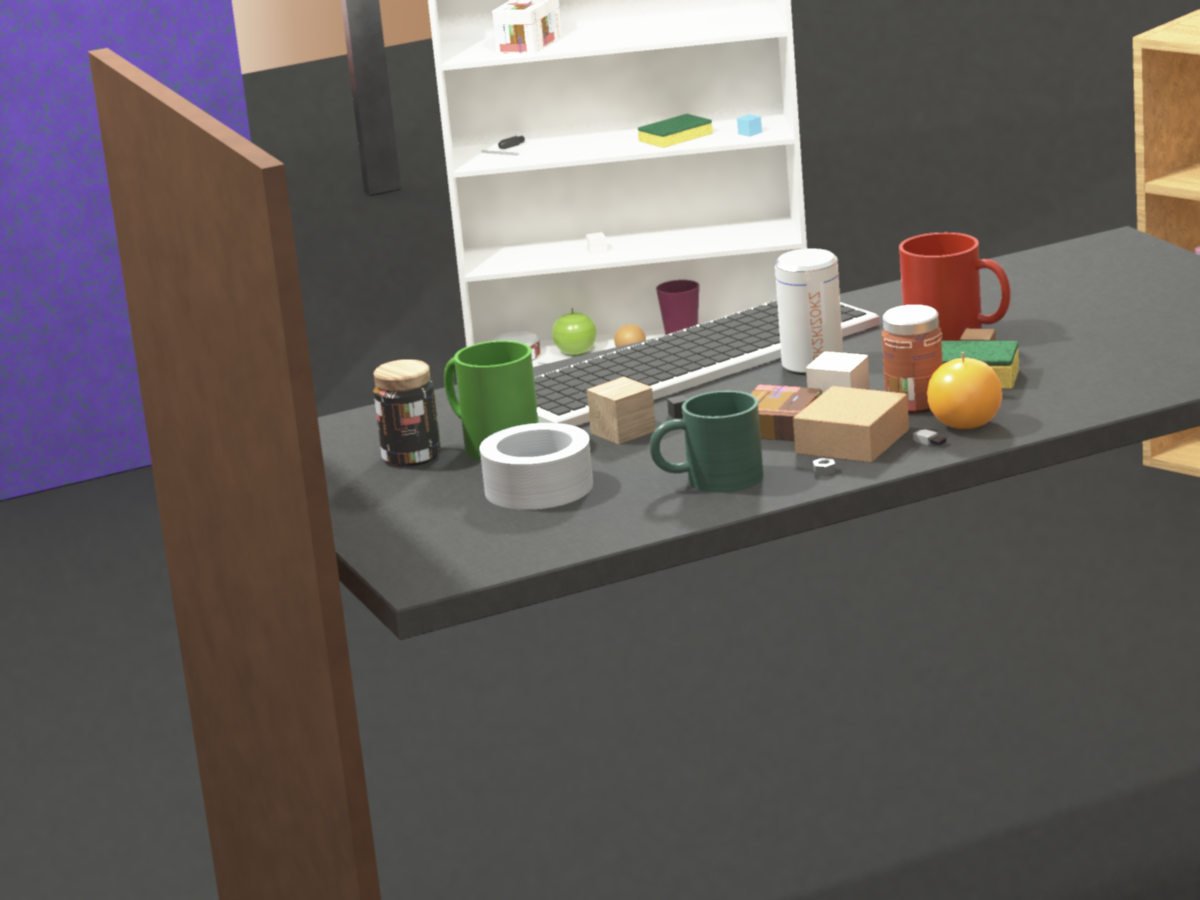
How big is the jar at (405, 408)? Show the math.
Real size ≈ 10.7 cm
Edge pixels: (400, 360), (413, 465)
Apparent size = √((413 - 400)² + (465 - 360)²) = 106 px
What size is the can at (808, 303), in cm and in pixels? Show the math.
Real size ≈ 11.9 cm
Edge pixels: (805, 249), (812, 361)
Apparent size = √((812 - 805)² + (361 - 249)²) = 112 px
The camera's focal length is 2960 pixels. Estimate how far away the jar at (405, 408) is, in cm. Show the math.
Distance from the camera = focal length · real size / apparent size = 2960 · 10.7 / 106 = 298.8 cm
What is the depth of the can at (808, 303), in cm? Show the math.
Distance from the camera = focal length · real size / apparent size = 2960 · 11.9 / 112 = 314.5 cm
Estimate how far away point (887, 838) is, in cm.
354.0
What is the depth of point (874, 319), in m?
3.267
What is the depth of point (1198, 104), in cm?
445.6
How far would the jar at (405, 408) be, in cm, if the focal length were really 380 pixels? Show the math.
Distance from the camera = focal length · real size / apparent size = 380 · 10.7 / 106 = 38.4 cm
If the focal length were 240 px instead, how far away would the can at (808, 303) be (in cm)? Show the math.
Distance from the camera = focal length · real size / apparent size = 240 · 11.9 / 112 = 25.5 cm
